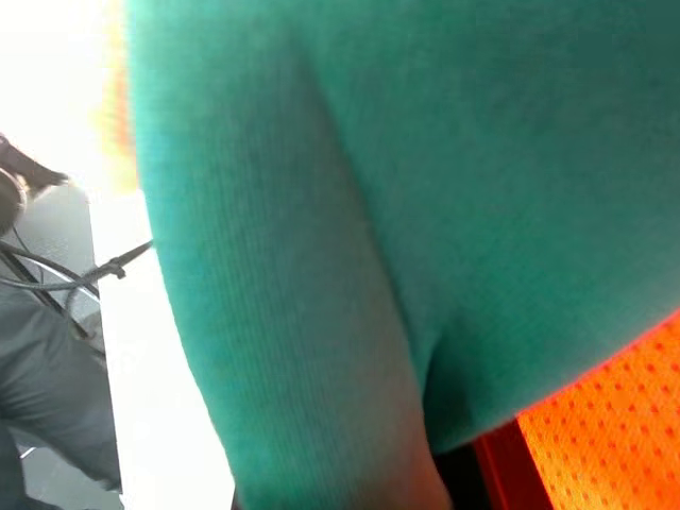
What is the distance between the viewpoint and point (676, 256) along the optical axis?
0.188 feet

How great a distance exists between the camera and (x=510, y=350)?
0.060m

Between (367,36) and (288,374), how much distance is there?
41 millimetres

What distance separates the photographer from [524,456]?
68mm

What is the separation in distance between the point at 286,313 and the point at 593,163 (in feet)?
0.143

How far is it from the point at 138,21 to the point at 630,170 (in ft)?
0.207

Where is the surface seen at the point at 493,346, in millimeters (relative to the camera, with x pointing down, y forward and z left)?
(13, 61, -23)

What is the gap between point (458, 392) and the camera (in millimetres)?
64

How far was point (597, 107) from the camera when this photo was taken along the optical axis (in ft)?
0.169

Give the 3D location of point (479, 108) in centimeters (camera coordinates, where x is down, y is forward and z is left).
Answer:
(-1.8, 5.2, -1.8)

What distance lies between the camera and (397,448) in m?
0.055

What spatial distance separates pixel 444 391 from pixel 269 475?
28 mm

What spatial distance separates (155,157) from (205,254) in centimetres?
1.3

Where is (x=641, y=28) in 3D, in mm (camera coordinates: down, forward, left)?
(-26, 48, -36)

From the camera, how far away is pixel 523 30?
49 mm

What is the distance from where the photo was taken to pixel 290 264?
51mm

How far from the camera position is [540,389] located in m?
0.063
